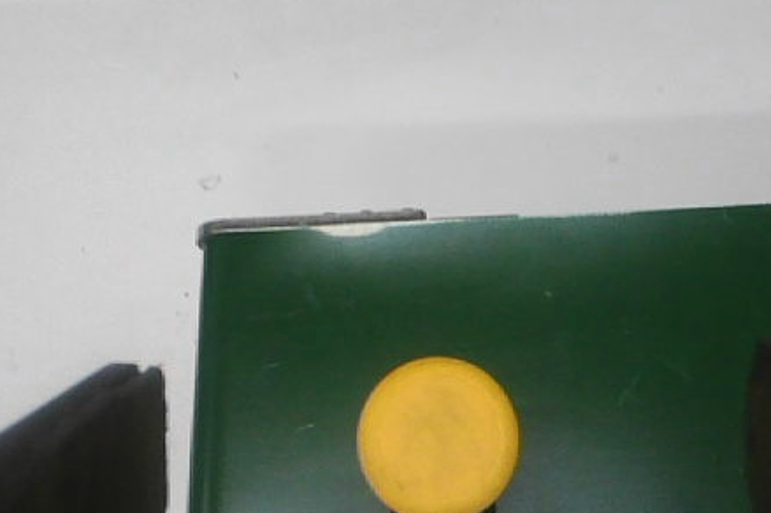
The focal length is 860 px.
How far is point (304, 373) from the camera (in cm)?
27.9
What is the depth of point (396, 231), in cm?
29.7
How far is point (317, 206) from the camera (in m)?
0.373
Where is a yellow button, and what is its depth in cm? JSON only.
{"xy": [439, 424], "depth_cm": 22.8}
